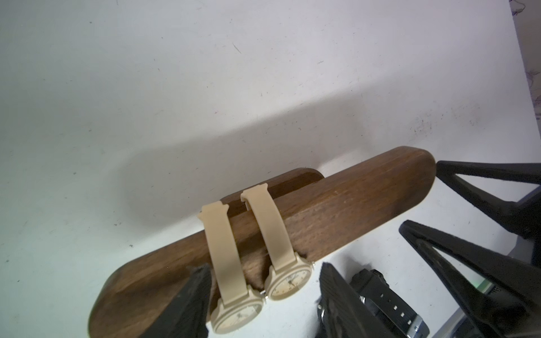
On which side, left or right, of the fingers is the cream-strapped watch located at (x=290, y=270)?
Right
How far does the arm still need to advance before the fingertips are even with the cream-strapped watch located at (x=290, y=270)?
11 mm
